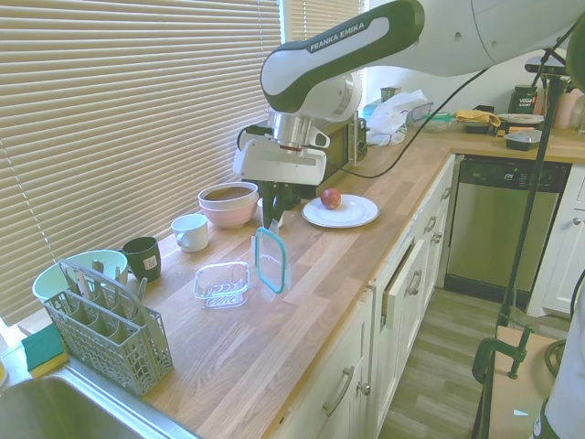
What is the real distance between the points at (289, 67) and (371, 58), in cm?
12.3
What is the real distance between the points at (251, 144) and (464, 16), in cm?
37.2
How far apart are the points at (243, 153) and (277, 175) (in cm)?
8.4
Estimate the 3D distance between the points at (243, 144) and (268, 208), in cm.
14.5
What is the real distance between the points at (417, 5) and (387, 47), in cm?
5.2
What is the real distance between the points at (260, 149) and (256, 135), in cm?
2.6
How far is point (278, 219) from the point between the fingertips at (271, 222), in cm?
1.6
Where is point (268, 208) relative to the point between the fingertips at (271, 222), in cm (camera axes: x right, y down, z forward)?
-0.7, -2.8, -1.5
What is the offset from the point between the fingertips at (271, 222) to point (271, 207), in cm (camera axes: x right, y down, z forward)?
0.1, -3.1, -2.6
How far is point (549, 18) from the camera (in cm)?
36.1
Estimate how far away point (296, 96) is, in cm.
52.6
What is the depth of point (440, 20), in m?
0.408
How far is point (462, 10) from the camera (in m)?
0.394
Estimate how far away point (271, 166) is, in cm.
68.2
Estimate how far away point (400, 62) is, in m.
0.449
